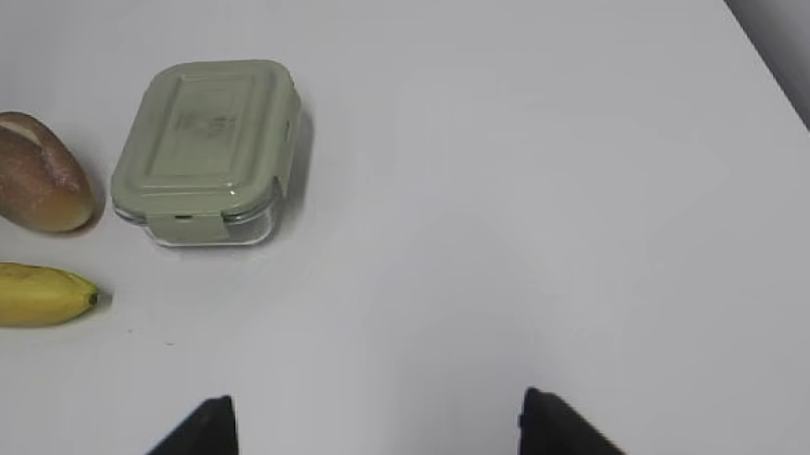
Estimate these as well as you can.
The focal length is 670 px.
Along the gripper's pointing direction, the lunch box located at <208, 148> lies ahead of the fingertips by 32.2 centimetres.
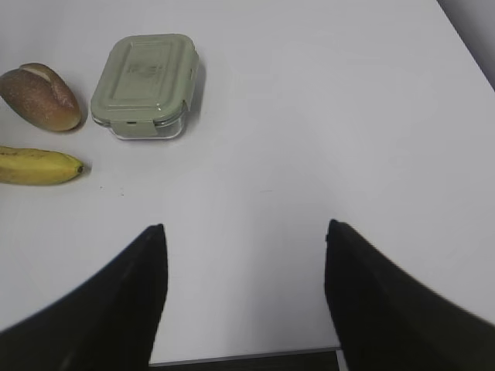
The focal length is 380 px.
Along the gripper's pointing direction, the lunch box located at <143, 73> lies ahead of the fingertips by 33.7 centimetres.
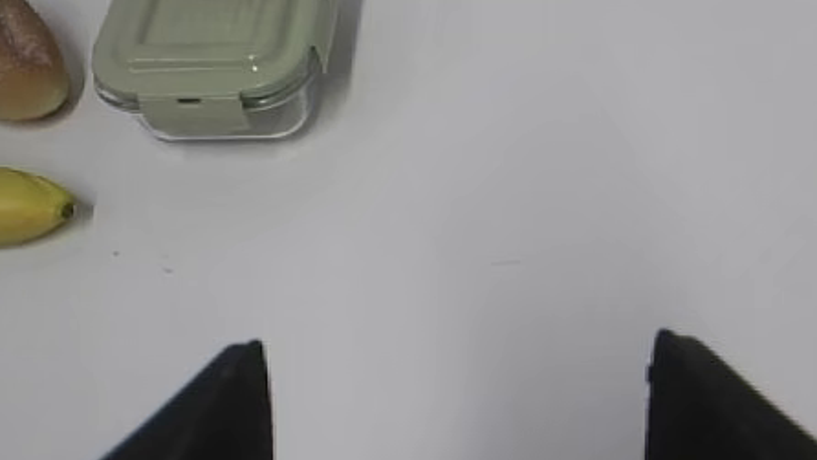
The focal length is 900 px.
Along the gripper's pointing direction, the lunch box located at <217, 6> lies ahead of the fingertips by 32.4 centimetres.
